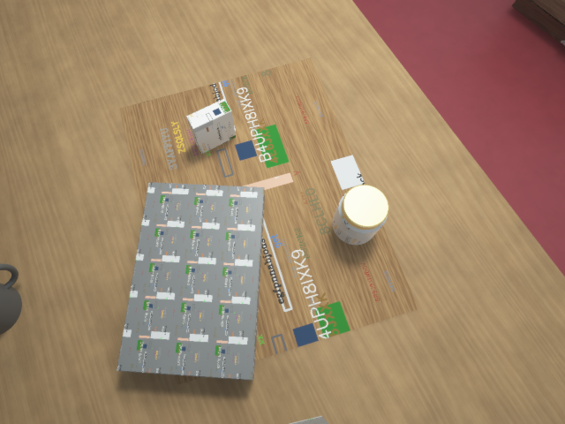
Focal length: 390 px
Input: Which object has the greater depth, the spot at (149, 128) or the jar seen at (360, 215)?
Output: the spot at (149, 128)
Input: How far back from the lens is the box seen at (212, 125)?
Output: approx. 0.678m
Input: Quick one: depth of the spot at (108, 309)?
Output: approx. 0.636m
Input: Which one is less deep in the scene, the spot at (211, 106) or the spot at (210, 99)?
Output: the spot at (211, 106)
Input: The jar seen at (360, 215) to the box seen at (212, 125), how far?
Output: approx. 0.296m
